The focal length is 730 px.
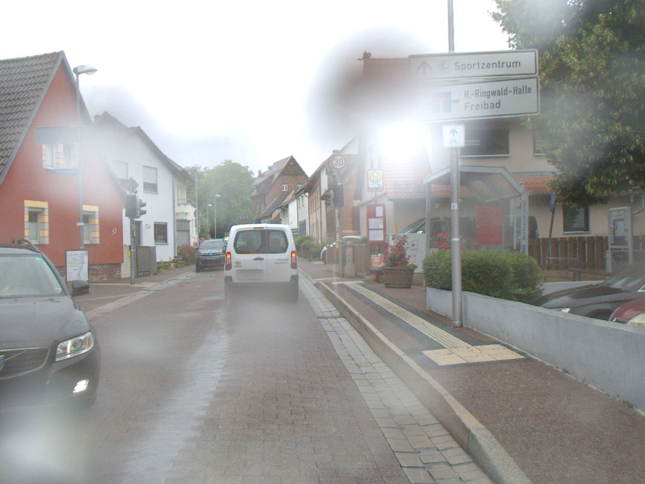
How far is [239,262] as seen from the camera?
54.2 feet

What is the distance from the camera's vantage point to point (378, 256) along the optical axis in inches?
818

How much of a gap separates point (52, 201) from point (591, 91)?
61.4 feet

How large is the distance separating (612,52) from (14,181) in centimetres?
1838

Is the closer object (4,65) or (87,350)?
(87,350)

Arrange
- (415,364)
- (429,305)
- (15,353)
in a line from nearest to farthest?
1. (15,353)
2. (415,364)
3. (429,305)

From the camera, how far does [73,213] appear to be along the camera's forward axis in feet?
86.6

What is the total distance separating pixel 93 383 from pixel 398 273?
12.4 meters

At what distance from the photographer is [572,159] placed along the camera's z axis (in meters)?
14.3

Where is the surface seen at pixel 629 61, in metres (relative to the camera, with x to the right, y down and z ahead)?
(5.64, -3.16, 13.52)

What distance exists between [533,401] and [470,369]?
143 cm

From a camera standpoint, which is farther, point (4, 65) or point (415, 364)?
point (4, 65)

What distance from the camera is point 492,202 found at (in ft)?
56.0

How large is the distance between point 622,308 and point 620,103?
584 cm

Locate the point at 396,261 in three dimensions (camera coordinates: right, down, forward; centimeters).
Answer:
(184, 46, 1821)

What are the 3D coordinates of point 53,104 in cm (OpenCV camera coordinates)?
(-958, -468, 2562)

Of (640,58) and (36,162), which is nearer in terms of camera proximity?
(640,58)

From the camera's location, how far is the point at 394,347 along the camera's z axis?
29.8ft

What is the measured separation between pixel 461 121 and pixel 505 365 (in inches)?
226

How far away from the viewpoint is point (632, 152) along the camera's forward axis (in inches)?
560

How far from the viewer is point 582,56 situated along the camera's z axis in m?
14.4

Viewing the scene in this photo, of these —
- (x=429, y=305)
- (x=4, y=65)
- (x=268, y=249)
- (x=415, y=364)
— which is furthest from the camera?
(x=4, y=65)

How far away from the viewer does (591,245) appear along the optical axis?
2143 cm
